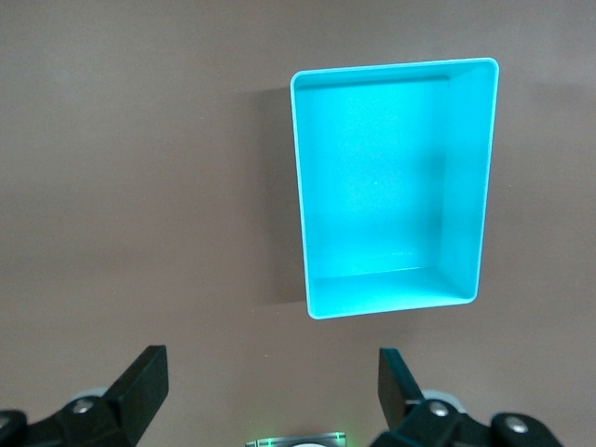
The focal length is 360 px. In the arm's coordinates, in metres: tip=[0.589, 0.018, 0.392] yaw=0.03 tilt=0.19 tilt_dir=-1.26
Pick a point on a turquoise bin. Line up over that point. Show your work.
Turquoise bin: at (394, 139)
Where the gripper would land: (275, 187)
Gap right in the picture ≈ 0.176 m
Gap up in the picture ≈ 0.069 m
Picture right, in the arm's axes = (cos(yaw), sin(yaw)) = (cos(0.03), sin(0.03)) = (1.000, 0.030)
Picture up, in the arm's axes = (-sin(yaw), cos(yaw)) = (-0.030, 1.000)
Move = gap right × picture right + gap up × picture up = 0.176 × (1.000, 0.030) + 0.069 × (-0.030, 1.000) = (0.174, 0.074) m
Goal = tip + move = (0.589, 0.018) + (0.174, 0.074) = (0.763, 0.092) m
Length of the move = √(0.174² + 0.074²) = 0.189 m
Already lined up (within 0.02 m)? 0.189 ≥ 0.02, so no
